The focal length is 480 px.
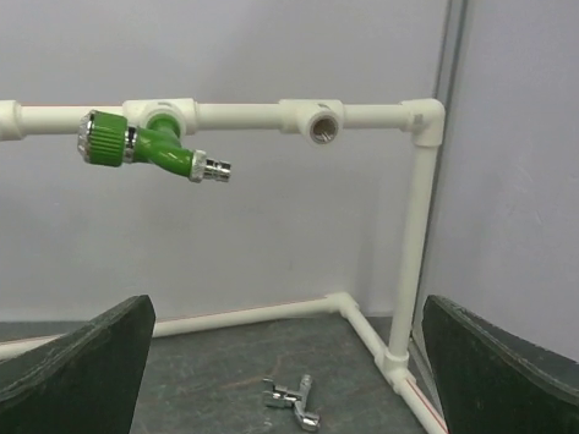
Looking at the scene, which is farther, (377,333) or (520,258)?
(377,333)

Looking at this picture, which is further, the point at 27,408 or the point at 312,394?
the point at 312,394

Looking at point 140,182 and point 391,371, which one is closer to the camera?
point 391,371

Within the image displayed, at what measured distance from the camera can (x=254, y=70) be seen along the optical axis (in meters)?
0.695

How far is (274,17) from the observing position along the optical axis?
0.671 meters

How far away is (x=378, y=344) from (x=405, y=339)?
0.086 m

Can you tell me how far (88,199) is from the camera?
0.746 m

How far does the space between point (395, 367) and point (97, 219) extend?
0.508 meters

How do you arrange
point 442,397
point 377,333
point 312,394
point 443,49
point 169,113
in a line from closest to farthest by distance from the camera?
point 442,397 → point 169,113 → point 312,394 → point 443,49 → point 377,333

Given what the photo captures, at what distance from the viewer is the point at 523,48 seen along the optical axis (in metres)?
0.540

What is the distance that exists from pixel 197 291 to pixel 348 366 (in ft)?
0.949

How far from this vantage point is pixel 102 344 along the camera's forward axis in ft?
0.361

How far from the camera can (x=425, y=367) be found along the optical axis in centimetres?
71.6

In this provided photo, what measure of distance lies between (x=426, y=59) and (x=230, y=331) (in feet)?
1.696

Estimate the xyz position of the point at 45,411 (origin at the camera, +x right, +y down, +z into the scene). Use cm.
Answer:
(-4.4, 3.5, 8.4)

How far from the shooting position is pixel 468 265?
658 millimetres

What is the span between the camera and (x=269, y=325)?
791 millimetres

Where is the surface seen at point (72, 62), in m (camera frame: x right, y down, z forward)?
(-0.301, -0.213, 0.671)

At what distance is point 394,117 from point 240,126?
0.159m

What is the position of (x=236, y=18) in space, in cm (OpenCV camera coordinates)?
(-7.2, -27.2, 66.8)

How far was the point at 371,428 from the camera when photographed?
0.592 metres

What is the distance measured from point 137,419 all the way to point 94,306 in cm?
28.1

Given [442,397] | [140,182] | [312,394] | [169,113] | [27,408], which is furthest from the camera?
[140,182]
